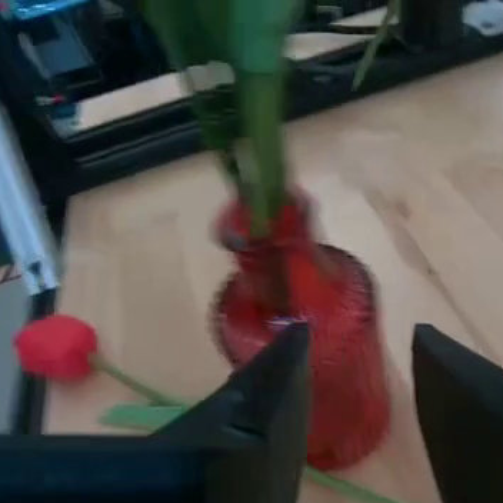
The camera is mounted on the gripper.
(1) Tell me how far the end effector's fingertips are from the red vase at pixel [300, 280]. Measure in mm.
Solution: About 36 mm
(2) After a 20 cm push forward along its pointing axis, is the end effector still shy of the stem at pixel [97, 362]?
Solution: No
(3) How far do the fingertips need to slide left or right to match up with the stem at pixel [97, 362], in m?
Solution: 0.134 m left
